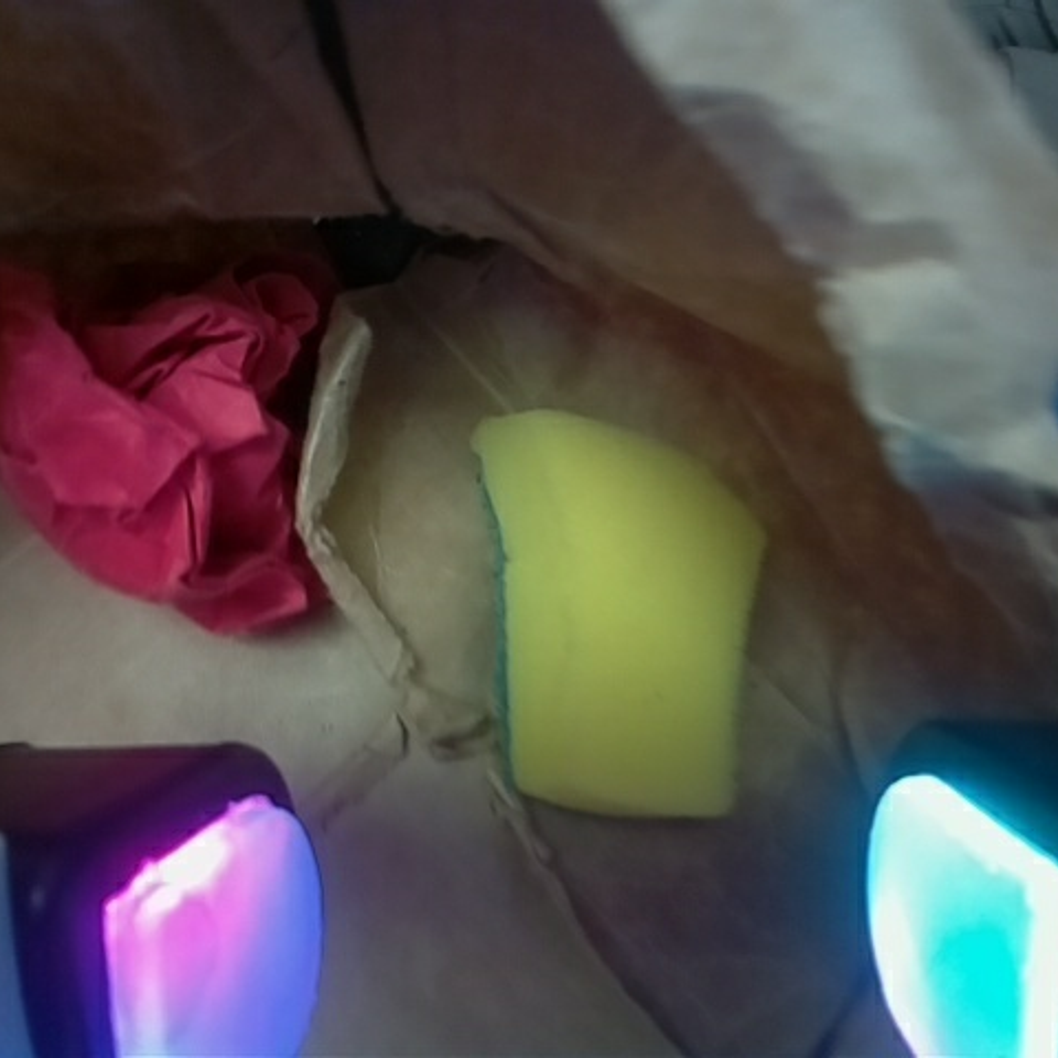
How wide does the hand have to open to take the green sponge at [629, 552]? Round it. 0.04 m
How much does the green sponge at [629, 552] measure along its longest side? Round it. 0.06 m.
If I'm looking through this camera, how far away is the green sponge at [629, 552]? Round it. The camera is 0.10 m from the green sponge at [629, 552].
